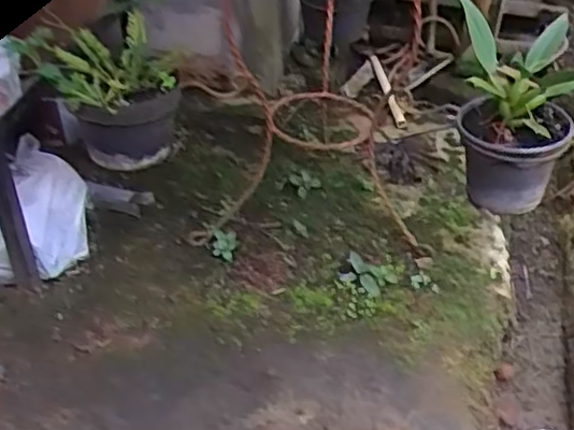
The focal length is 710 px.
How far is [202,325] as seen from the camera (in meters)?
1.161

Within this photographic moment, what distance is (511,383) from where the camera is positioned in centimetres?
119.2

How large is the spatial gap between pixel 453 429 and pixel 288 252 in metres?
0.438

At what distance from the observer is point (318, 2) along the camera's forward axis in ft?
4.425

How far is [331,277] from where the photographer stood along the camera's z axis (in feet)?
4.058

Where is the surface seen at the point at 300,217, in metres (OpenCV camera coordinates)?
(0.026, 0.005, 1.357)

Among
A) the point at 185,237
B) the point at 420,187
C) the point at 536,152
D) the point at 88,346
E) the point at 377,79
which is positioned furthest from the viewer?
the point at 377,79

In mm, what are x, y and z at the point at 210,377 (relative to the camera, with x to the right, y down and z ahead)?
(-114, 242, 1067)

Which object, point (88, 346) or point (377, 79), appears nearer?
point (88, 346)

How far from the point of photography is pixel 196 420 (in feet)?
3.356

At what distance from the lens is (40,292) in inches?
47.04

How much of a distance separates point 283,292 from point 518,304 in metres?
0.453

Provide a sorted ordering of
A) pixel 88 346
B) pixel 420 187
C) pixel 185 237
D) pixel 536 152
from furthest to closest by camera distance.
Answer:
pixel 420 187
pixel 185 237
pixel 88 346
pixel 536 152

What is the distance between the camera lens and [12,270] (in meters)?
1.170

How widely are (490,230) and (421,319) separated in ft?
0.995

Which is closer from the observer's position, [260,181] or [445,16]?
[260,181]

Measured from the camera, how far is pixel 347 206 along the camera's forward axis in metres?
1.408

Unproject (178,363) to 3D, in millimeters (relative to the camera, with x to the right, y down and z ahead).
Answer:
(-164, 226, 1089)

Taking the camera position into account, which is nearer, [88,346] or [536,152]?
[536,152]

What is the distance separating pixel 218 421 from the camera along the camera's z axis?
1.028 m

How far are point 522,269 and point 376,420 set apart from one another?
0.520 metres

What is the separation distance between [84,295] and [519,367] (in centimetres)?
74.8

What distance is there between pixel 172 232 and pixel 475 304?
55.5 centimetres
